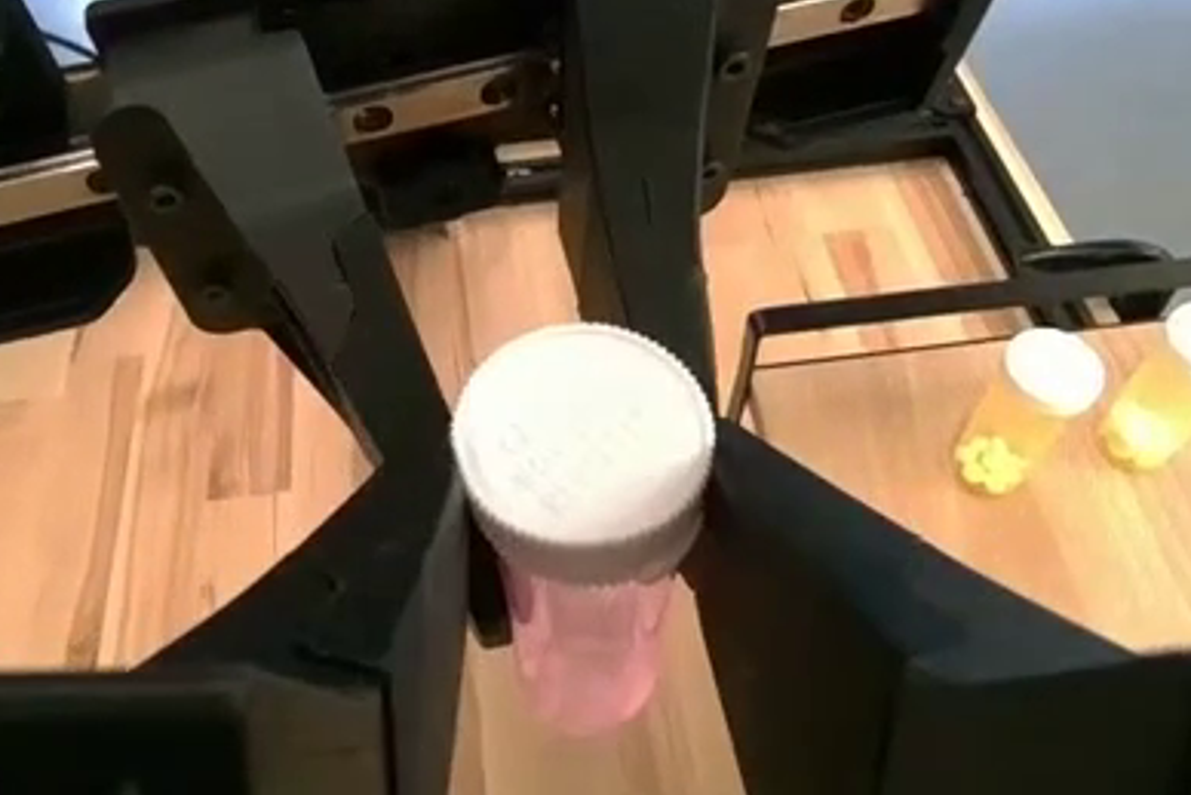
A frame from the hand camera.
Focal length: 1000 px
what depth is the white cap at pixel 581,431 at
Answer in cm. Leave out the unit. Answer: 9.8
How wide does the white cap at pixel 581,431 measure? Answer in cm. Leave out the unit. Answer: 2.4
